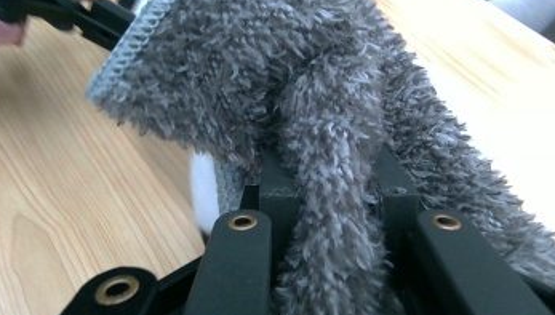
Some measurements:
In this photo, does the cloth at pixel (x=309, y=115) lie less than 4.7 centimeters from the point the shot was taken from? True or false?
false

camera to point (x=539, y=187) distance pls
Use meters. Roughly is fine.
0.25 meters

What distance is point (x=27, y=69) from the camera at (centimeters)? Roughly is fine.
28 centimeters

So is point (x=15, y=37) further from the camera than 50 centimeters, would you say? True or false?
false

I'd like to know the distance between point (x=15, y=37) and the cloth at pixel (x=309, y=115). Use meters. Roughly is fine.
0.19 meters

